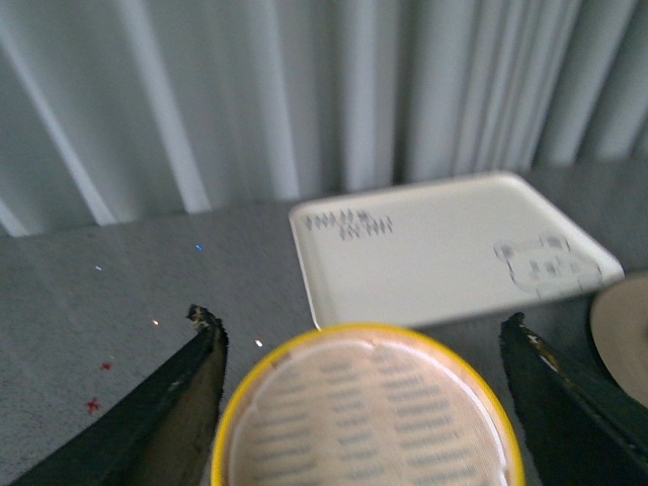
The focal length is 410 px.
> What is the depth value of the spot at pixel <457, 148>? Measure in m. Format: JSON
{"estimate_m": 0.672}
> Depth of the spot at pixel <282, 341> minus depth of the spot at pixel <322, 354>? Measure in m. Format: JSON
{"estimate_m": 0.069}
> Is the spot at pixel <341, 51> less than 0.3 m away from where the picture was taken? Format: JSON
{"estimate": false}
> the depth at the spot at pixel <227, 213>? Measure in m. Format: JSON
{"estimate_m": 0.668}
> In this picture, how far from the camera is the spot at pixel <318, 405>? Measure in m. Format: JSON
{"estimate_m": 0.352}
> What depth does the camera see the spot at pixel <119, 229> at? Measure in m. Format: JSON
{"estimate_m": 0.653}
